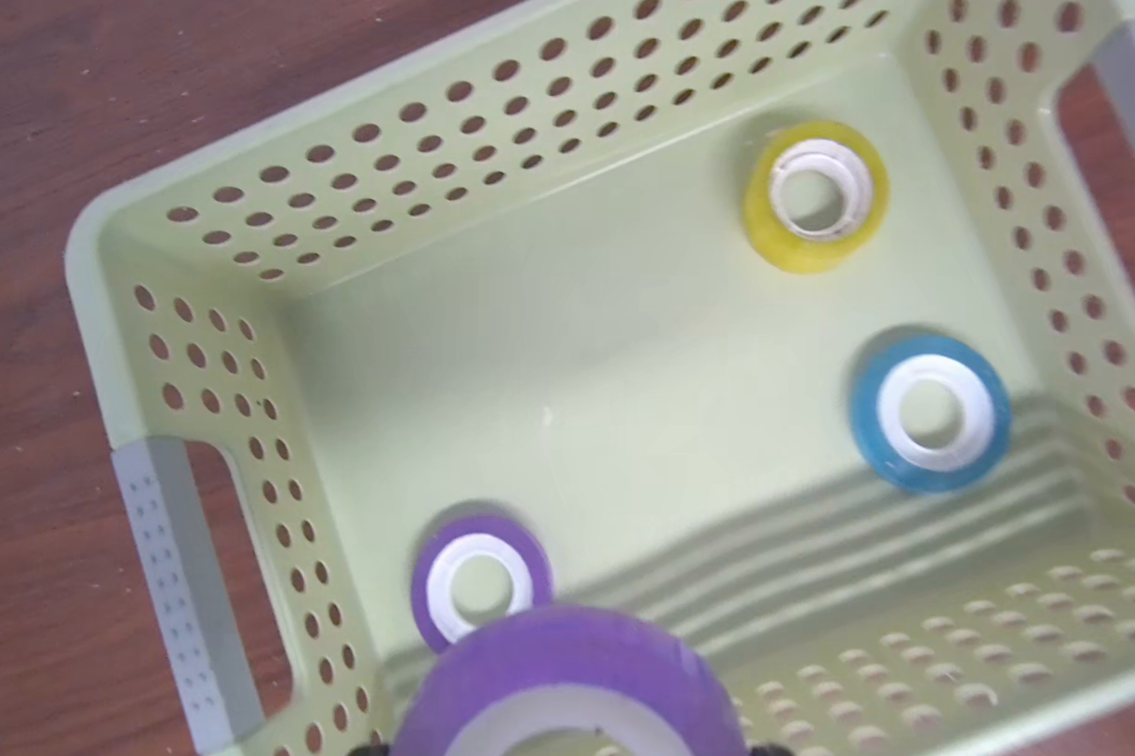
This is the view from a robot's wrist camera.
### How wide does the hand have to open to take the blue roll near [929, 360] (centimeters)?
approximately 5.8cm

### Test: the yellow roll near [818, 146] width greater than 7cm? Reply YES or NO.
NO

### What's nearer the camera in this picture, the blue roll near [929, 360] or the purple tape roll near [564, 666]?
the purple tape roll

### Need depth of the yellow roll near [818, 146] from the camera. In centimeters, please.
approximately 23.8cm

